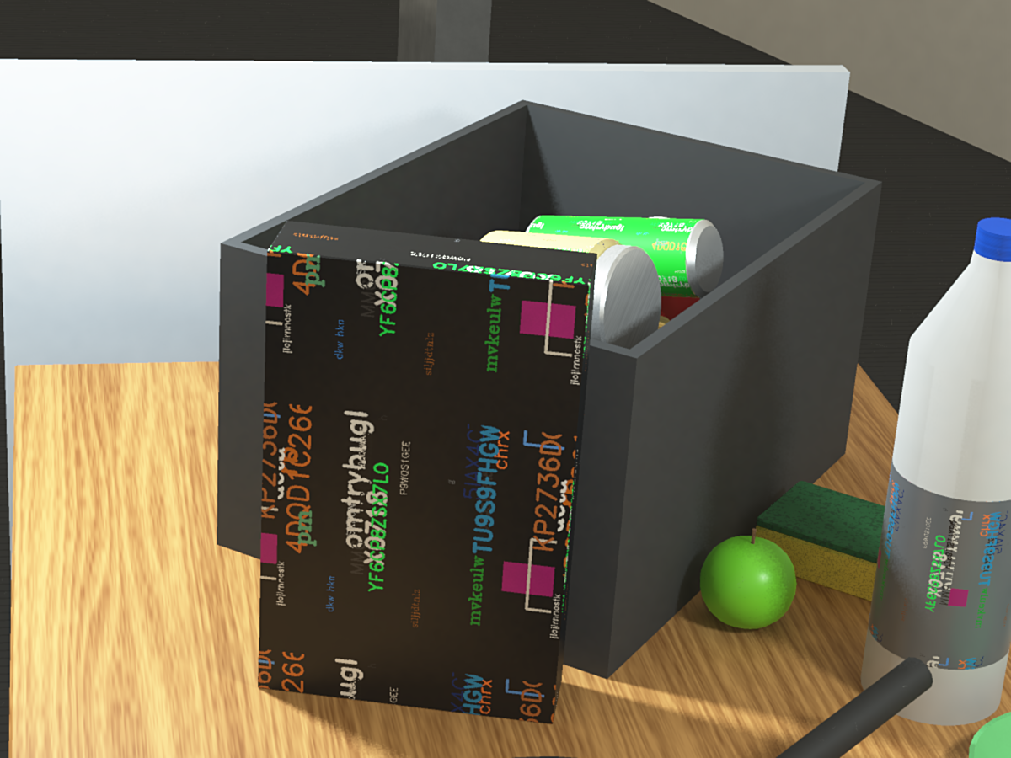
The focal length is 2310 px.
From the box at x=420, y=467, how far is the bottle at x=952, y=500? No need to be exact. 1 ft.
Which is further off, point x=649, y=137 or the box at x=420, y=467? Point x=649, y=137.
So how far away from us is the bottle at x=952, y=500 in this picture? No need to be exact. 4 ft.
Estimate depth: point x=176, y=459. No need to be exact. 6 ft.
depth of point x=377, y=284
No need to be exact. 4 ft.
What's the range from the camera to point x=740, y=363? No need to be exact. 5 ft.
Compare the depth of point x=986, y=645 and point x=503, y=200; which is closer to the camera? Point x=986, y=645.
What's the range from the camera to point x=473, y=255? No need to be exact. 4 ft.
